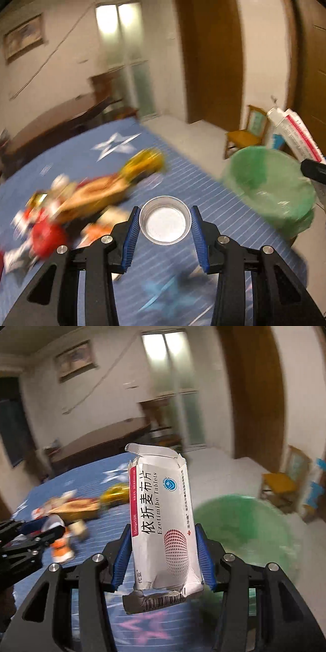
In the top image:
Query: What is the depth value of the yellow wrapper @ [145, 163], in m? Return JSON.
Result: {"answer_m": 0.320}
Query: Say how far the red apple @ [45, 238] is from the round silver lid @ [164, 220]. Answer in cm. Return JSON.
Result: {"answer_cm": 20.0}
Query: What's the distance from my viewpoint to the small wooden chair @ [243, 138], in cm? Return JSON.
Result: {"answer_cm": 117.1}
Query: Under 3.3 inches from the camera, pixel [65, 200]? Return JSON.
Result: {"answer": false}
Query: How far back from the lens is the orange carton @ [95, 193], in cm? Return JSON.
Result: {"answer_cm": 24.1}
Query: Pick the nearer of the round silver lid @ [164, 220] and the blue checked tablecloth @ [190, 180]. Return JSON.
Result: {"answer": "round silver lid"}
